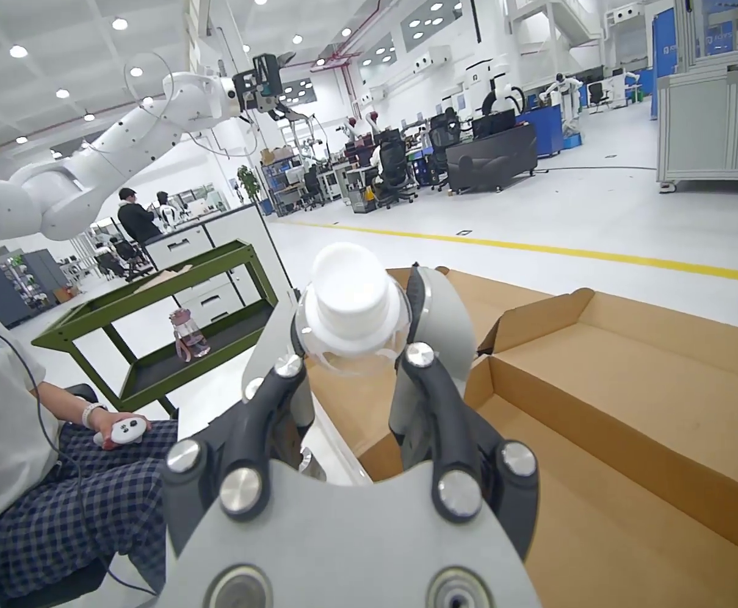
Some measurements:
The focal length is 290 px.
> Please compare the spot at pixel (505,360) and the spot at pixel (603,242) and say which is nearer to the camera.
The spot at pixel (505,360) is nearer the lens.
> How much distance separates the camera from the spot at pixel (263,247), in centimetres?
Depth: 198.1 centimeters.
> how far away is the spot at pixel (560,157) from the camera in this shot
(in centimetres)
I'd say 430.1 centimeters.
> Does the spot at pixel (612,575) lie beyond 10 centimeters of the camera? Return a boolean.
true
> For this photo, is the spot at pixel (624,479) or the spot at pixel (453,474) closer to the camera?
Pretty sure it's the spot at pixel (453,474).
